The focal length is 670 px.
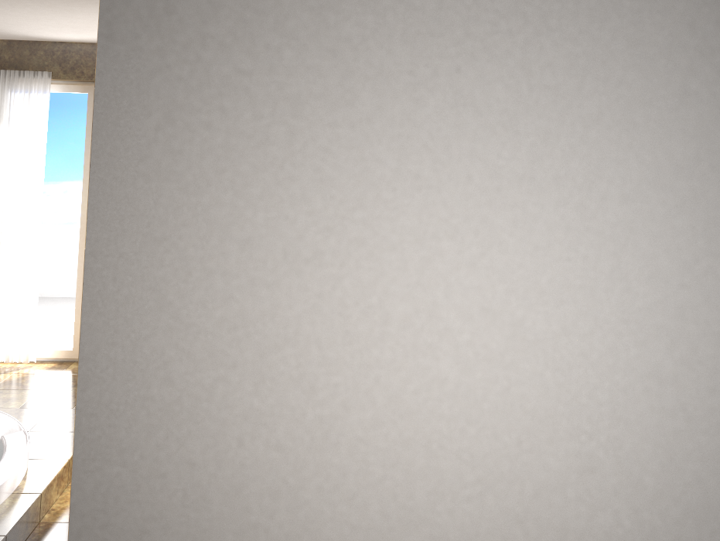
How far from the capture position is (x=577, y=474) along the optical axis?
1.66 m

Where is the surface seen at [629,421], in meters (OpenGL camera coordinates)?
(0.61, -0.33, -1.64)

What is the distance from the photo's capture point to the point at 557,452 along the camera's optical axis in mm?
1645

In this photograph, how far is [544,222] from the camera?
1559 mm

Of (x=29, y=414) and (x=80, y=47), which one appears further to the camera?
(x=80, y=47)

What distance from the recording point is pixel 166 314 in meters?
1.54

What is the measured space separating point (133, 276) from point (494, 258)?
2.66ft

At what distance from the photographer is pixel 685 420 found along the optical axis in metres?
1.65

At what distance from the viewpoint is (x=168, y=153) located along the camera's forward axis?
1481 mm

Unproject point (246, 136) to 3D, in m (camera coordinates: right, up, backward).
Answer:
(-0.26, 0.30, -1.48)

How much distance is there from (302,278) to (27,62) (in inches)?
179

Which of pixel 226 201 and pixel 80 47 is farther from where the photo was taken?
pixel 80 47

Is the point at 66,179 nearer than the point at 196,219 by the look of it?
No

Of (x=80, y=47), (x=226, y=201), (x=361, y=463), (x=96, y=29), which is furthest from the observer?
(x=80, y=47)

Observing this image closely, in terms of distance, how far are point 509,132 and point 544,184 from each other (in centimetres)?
14

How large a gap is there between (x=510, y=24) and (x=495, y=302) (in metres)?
0.64

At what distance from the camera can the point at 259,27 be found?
145 centimetres

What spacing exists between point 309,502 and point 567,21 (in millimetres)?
1230

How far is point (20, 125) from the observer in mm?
5076

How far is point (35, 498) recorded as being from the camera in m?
3.22

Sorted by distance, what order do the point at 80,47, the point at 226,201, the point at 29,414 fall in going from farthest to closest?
1. the point at 80,47
2. the point at 29,414
3. the point at 226,201

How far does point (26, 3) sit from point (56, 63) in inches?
56.0

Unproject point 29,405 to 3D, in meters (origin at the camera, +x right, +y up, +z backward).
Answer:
(-2.13, -0.84, -4.61)
